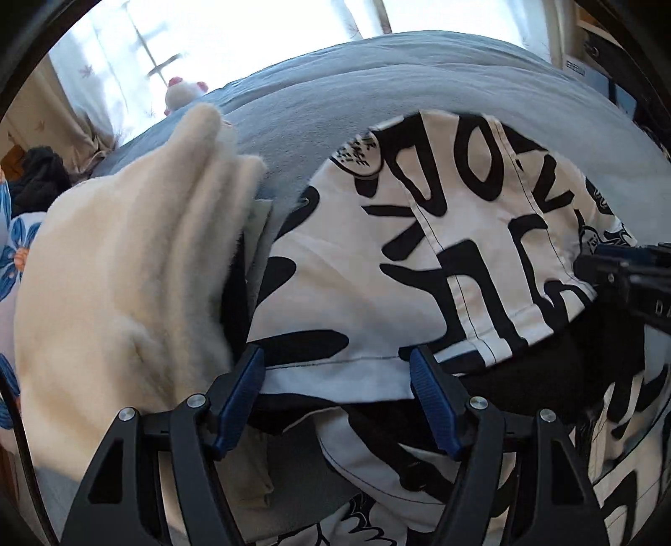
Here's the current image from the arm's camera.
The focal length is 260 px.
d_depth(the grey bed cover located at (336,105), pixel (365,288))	12.2 cm.
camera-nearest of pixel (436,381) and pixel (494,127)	Pixel (436,381).
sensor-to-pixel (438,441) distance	6.6 cm.
